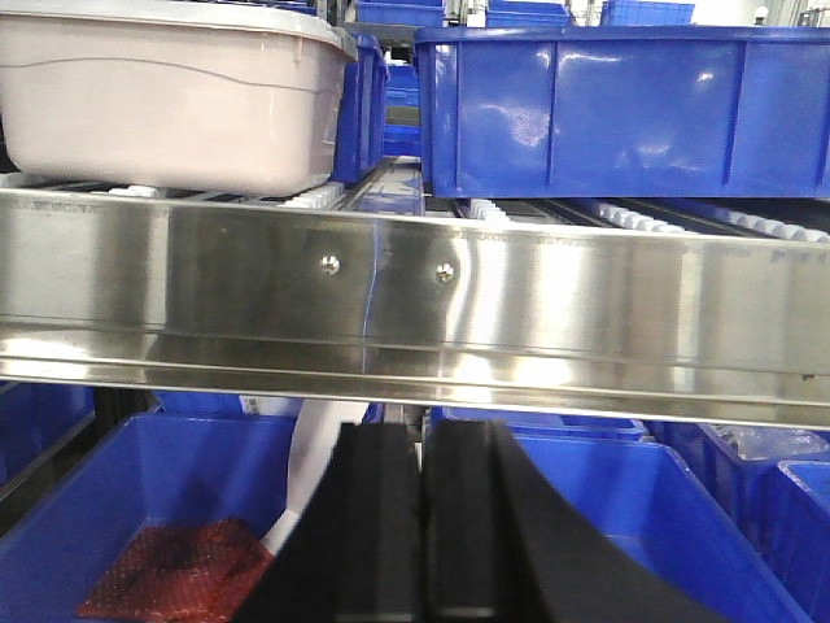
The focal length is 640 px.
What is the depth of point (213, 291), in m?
0.326
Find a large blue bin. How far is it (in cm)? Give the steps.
Location: (623, 109)
Edges: (621, 27), (621, 196)
Size in pixels = 196 - 27 = 169 px
Real size ≈ 16.7 cm
Distance = focal length · real size / size in pixels = 640 · 16.7 / 169 = 63.2 cm
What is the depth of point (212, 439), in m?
0.975
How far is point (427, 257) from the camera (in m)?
0.319
